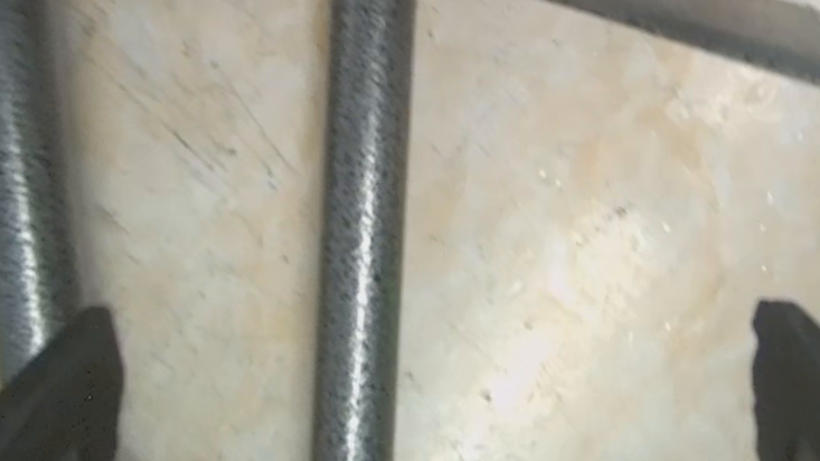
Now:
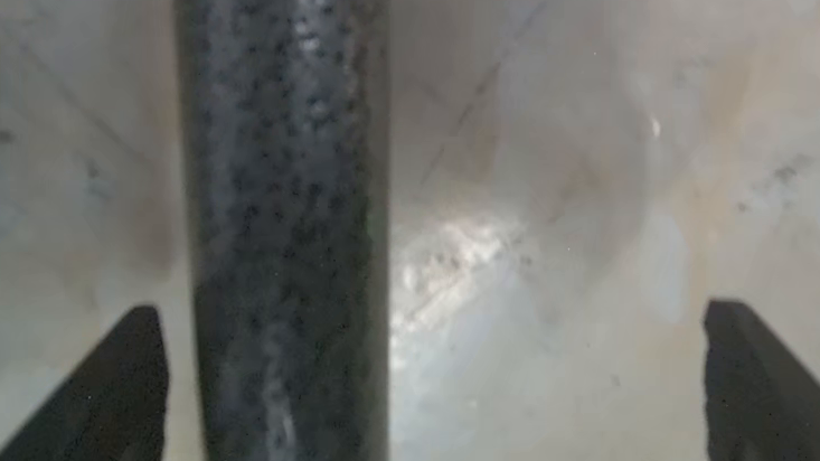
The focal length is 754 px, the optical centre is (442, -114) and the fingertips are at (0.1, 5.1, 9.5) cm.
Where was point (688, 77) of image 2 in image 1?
[564, 151]
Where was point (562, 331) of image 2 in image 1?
[497, 290]
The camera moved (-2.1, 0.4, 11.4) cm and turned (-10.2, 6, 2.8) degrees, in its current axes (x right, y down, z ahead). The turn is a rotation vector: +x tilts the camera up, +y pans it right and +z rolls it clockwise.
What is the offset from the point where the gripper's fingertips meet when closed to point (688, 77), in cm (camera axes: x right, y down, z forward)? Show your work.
Same point in image 1: (564, 151)
Lens distortion: small
Without the rotation = (564, 151) rotated by (10.2, -6, -2.8) degrees = (489, 1)
Parallax in x = 489 − 688 = -199 px
Pixels from centre = 489 − 442 = 47 px
Depth = (focal length × move right − pixels from centre × move ahead) / parallax = (754 × (-2.1) − 47 × 11.4) / (-199) = (-1583.4 − 535.8) / (-199) = -2119.2 / (-199) = 10.6 cm
Right of the camera ≈ 3.5 cm
Down from the camera ≈ 2.5 cm
From the fingertips = (right, down, depth) − fingertips = (3.5, 2.5, 10.6) − (0.1, 5.1, 9.5) = (3.4, -2.6, 1.1) cm
If I closed now, would that point be between the fingertips? no
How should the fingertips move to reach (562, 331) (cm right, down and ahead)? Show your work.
Same point in image 1: (497, 290)
Lens distortion: small, but non-square pixels can throw off triangulation
Depth ≈ 11.3 cm
Right of the camera ≈ 1.8 cm
Down from the camera ≈ 6.2 cm
From the fingertips = (right, down, depth) − fingertips = (1.8, 6.2, 11.3) − (0.1, 5.1, 9.5) = (1.7, 1.1, 1.8) cm
If I closed now, would that point be between the fingertips? no
